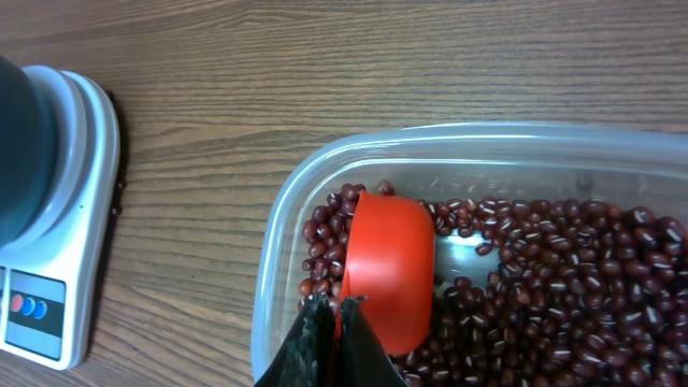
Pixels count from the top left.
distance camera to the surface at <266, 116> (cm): 23
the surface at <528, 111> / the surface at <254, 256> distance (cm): 17
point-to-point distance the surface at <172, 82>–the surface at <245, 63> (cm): 7
